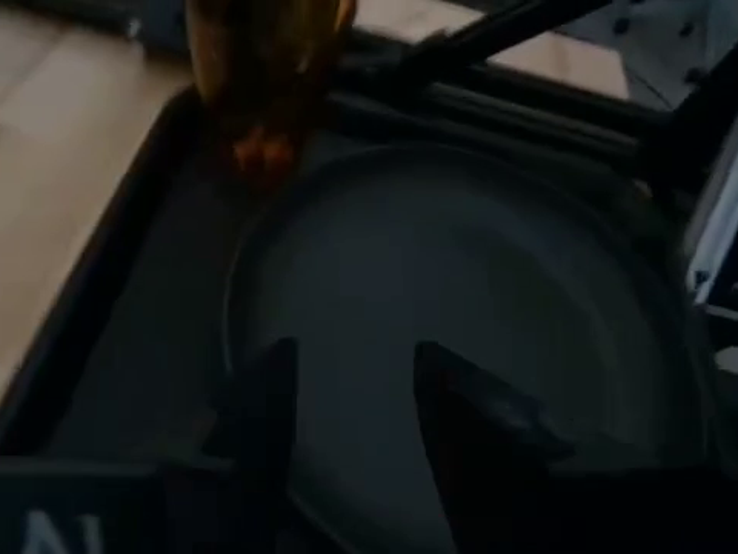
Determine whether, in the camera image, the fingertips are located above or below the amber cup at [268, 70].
In the camera image, the fingertips are below the amber cup at [268, 70].
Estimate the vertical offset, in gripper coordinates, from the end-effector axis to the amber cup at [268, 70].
Go 7.1 centimetres up.
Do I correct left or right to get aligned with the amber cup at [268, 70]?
I'm going with left.
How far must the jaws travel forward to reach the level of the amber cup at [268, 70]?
Around 19.0 centimetres to go.
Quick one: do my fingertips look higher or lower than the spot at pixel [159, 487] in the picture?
The fingertips are higher in the picture.
